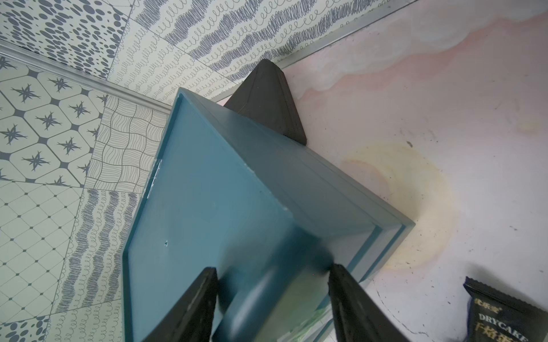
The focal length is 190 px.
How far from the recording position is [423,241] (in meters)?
0.21

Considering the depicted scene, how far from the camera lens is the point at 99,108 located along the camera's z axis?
65.4 cm

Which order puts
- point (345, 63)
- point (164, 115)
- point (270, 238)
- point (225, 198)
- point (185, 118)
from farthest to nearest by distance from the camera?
point (164, 115), point (345, 63), point (185, 118), point (225, 198), point (270, 238)

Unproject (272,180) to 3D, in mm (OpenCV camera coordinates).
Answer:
(1, 5, 93)

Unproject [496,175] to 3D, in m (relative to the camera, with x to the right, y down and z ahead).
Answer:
(0.218, 0.007, 0.184)

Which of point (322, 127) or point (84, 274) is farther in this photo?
point (84, 274)

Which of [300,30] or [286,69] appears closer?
[300,30]

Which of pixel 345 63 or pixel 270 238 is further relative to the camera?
pixel 345 63

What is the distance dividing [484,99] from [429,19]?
124mm

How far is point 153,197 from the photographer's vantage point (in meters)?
0.19

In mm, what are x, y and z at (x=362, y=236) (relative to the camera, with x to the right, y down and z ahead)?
(48, 34, 101)

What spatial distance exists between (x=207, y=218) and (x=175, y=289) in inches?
2.15

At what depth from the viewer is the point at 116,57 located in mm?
519

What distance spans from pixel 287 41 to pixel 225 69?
19.0cm

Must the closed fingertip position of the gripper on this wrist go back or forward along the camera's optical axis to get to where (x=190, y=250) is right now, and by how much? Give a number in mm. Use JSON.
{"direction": "forward", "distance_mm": 25}

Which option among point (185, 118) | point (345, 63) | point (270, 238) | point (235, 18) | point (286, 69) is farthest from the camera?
point (286, 69)

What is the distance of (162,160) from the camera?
187 mm

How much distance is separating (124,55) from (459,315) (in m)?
0.77

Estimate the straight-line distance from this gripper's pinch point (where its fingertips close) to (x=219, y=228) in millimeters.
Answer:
35

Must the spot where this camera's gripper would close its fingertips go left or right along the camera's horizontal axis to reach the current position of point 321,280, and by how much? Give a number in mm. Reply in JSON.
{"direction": "right", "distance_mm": 24}

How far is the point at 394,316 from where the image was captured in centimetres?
21.9

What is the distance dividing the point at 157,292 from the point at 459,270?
0.911ft

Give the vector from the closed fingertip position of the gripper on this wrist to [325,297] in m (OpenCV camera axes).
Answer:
(0.032, 0.021, 0.019)

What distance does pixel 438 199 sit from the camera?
0.691ft

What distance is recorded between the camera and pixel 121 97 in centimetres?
69.1

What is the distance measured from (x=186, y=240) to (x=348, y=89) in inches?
11.98

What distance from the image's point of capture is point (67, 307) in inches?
23.16
